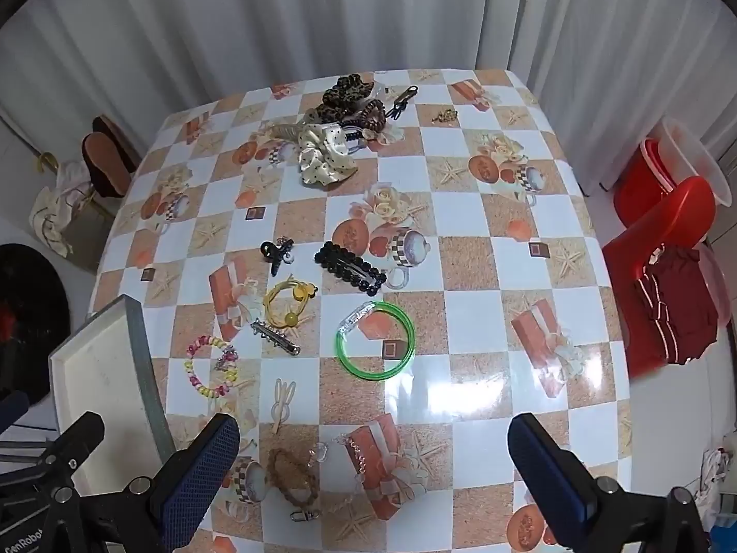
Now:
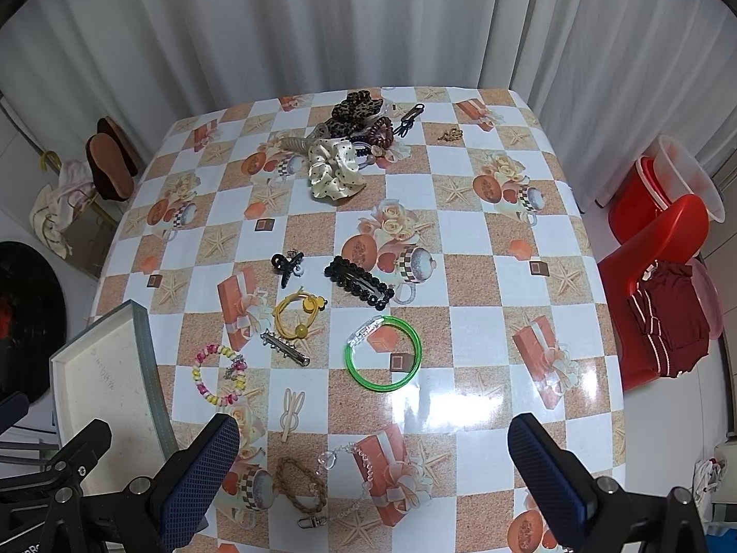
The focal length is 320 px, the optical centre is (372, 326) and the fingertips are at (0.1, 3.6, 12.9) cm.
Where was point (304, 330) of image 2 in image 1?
[294, 319]
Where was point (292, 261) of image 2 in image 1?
[281, 249]
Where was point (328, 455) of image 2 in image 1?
[319, 447]
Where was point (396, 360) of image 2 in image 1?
[388, 347]
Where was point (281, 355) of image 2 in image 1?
[271, 345]
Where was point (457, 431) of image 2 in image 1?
[453, 422]
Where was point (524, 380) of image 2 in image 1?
[525, 367]
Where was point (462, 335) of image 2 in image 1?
[458, 320]
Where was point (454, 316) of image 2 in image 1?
[449, 301]
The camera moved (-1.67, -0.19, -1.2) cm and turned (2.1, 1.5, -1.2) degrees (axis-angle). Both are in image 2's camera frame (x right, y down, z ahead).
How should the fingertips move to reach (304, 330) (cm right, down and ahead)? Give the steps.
Same point in image 1: (294, 319)
Lens distortion: small
With the camera's turn undone = (294, 319) rotated by (-2.1, -1.5, 1.2) degrees = (285, 329)
Shift in x = 285 - 304 = -19 px
Pixels from centre = 285 - 372 = -87 px
Depth = (focal length * move right - pixels from centre * move ahead) / shift = (320 * (-1.67) - (-87) * (-1.2)) / (-19) = (-534.4 - 104.4) / (-19) = -638.8 / (-19) = 33.6 cm
Right of the camera ~ -7.3 cm
Down from the camera ~ 0.5 cm
From the fingertips = (right, down, depth) - fingertips = (-7.3, 0.5, 33.6) - (0.1, 3.6, 12.9) = (-7.4, -3.1, 20.7) cm
Would closing now pinch that exact spot? no
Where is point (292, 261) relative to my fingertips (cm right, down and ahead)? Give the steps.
Same point in image 1: (281, 249)
Lens distortion: small
With the camera's turn undone = (281, 249) rotated by (-2.1, -1.5, 1.2) degrees = (274, 259)
Shift in x = 274 - 292 = -18 px
Pixels from centre = 274 - 372 = -98 px
Depth = (focal length * move right - pixels from centre * move ahead) / shift = (320 * (-1.67) - (-98) * (-1.2)) / (-18) = (-534.4 - 117.6) / (-18) = -652 / (-18) = 36.2 cm
Right of the camera ~ -9.4 cm
Down from the camera ~ -7.5 cm
From the fingertips = (right, down, depth) - fingertips = (-9.4, -7.5, 36.2) - (0.1, 3.6, 12.9) = (-9.5, -11.1, 23.3) cm
Would closing now pinch that exact spot? no
